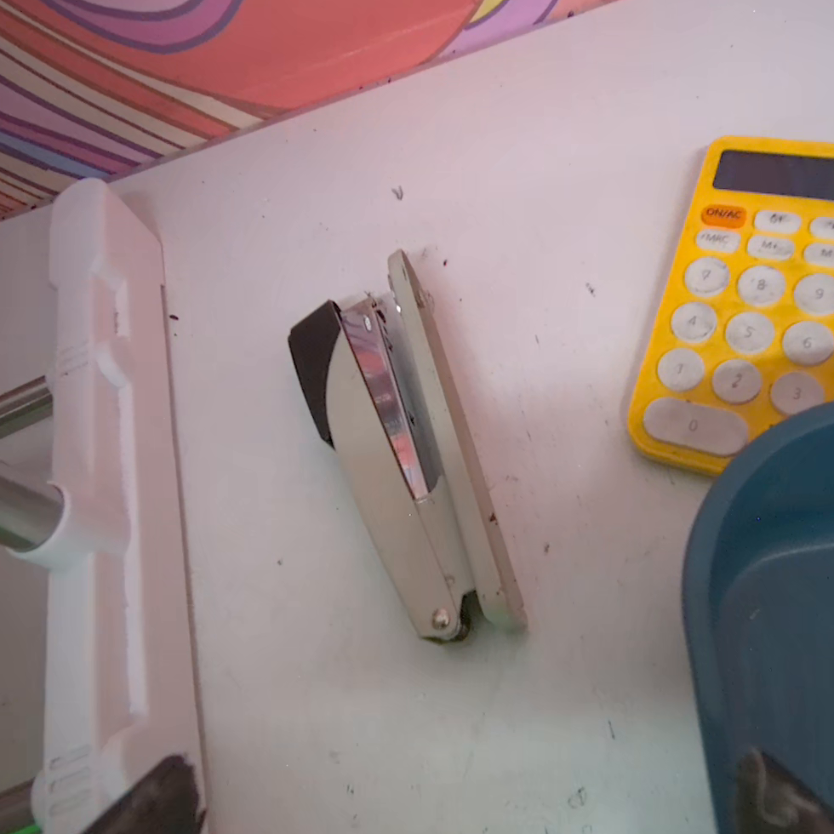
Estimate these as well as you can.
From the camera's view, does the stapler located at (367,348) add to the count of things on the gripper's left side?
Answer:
yes
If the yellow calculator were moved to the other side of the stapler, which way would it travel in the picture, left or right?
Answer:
left
